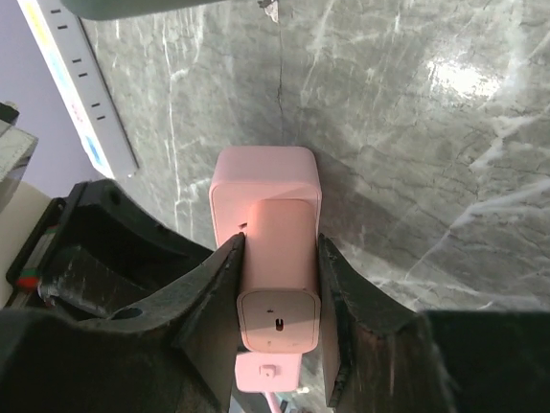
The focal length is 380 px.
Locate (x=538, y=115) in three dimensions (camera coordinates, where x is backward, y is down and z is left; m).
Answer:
(-0.088, -0.022, -0.064)

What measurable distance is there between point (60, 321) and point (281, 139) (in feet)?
0.493

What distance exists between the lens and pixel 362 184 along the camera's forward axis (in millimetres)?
149

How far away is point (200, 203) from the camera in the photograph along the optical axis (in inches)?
12.23

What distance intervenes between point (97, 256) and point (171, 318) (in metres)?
0.140

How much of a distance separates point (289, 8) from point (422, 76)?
59 mm

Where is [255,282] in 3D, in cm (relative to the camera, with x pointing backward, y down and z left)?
(-12.4, 2.4, 0.6)

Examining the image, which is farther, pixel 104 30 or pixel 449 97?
pixel 104 30

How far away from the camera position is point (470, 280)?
127 millimetres

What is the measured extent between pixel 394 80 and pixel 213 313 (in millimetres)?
87

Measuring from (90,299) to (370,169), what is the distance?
0.410 ft

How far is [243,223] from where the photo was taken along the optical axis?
0.155 metres

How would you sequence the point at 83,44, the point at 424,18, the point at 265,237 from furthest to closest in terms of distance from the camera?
the point at 83,44
the point at 265,237
the point at 424,18

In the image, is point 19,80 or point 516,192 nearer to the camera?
point 516,192

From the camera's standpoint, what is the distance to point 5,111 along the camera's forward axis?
0.144 m

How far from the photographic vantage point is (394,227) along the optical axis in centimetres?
14.5

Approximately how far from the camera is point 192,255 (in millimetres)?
216

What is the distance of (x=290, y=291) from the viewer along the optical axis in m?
0.122

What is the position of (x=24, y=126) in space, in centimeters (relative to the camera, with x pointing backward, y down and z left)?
(-60.4, -12.7, 39.4)

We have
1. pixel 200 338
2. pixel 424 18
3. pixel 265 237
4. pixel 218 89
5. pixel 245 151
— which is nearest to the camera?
pixel 200 338

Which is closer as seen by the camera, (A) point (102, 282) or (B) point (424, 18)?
(B) point (424, 18)

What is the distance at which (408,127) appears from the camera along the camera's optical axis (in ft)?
0.391

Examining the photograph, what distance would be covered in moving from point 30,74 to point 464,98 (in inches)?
25.65
